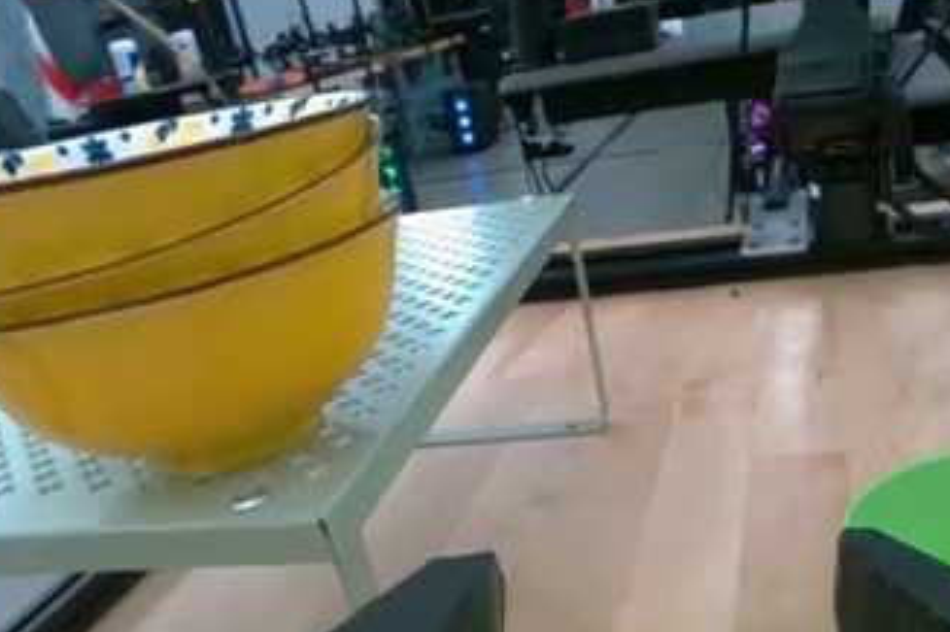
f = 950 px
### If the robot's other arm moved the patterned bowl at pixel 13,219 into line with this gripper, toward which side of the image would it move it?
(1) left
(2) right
(2) right

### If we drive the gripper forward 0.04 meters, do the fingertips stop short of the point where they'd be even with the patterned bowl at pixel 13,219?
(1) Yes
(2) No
(1) Yes

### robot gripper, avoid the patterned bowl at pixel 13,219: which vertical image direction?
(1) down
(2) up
(1) down

